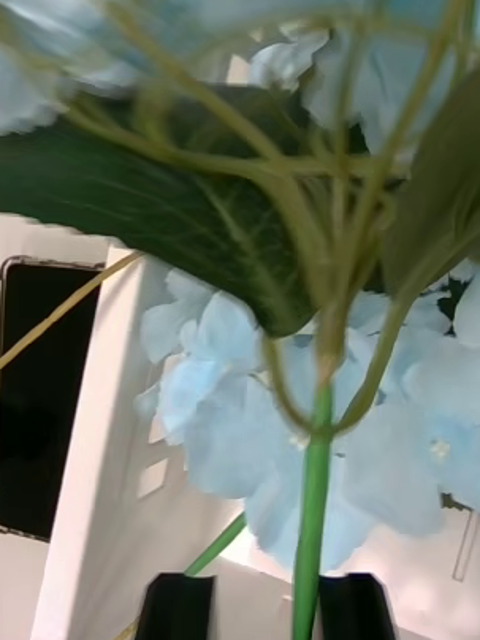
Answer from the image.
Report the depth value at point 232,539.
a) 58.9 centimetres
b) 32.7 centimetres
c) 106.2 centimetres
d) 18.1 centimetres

b) 32.7 centimetres

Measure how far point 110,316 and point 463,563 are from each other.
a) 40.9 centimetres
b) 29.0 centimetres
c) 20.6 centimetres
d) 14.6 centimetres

c) 20.6 centimetres

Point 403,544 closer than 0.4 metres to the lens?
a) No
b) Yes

b) Yes

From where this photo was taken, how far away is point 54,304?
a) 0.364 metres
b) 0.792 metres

a) 0.364 metres

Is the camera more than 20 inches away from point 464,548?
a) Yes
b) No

b) No

